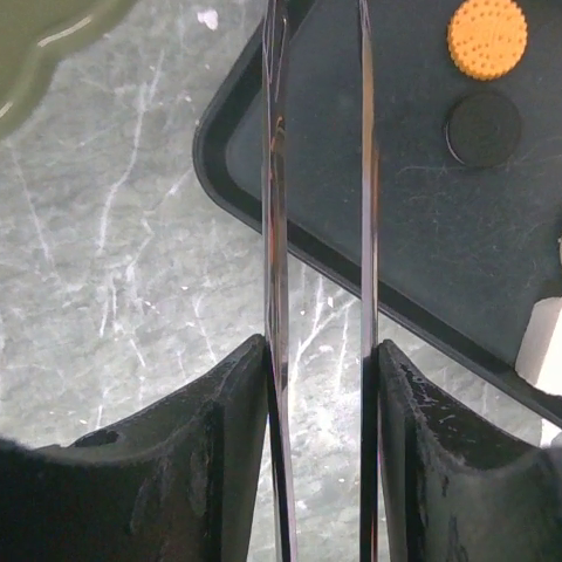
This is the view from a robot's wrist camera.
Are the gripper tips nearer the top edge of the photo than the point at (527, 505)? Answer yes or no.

Yes

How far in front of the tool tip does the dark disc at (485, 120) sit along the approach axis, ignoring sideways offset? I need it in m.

0.192 metres

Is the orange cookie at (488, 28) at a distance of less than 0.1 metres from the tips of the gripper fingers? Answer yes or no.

No

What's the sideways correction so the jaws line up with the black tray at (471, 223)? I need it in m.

Right by 0.088 metres

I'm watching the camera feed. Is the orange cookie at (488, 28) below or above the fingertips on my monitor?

Above

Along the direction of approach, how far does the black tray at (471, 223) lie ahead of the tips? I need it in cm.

16.0 centimetres

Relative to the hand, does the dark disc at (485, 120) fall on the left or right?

Right

